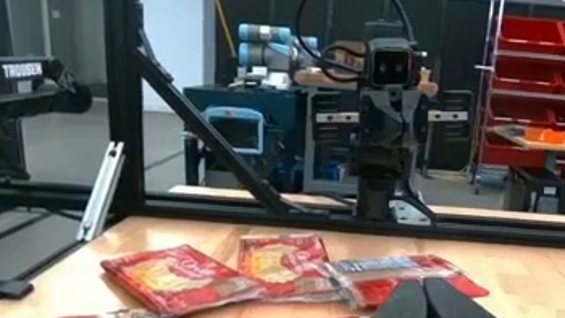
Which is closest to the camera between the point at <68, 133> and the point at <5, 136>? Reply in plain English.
The nearer one is the point at <5, 136>.
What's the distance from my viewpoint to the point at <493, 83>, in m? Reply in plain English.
4.10 m.
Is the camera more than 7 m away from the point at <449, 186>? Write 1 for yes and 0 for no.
0
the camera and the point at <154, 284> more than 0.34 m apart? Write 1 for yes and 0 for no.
1
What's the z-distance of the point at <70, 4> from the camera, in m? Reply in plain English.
It's 4.88 m away.
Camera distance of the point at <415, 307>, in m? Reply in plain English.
Depth: 0.08 m.
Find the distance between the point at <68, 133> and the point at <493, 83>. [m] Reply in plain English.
Straight line: 3.73 m.
